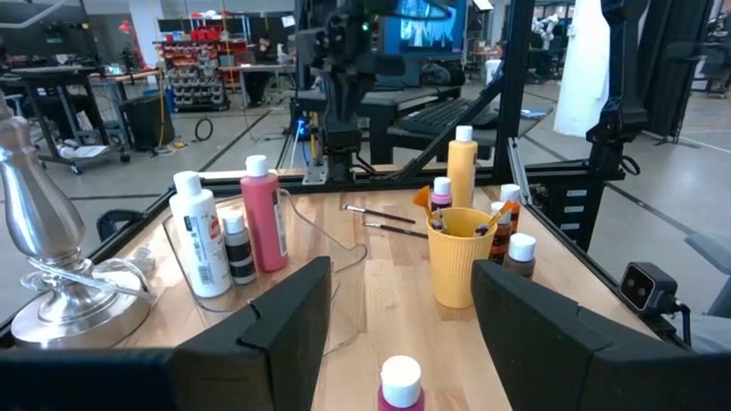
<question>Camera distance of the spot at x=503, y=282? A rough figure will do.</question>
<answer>9 centimeters</answer>
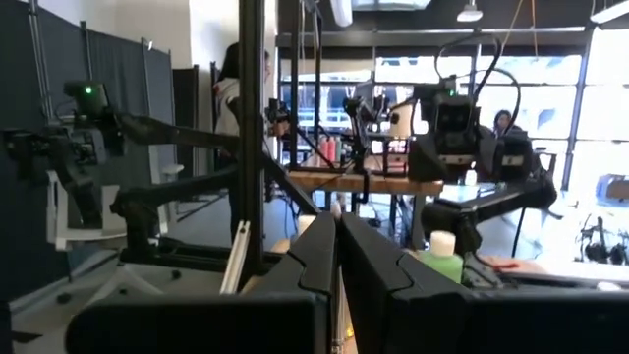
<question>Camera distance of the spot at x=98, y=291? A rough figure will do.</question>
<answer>187 centimeters</answer>
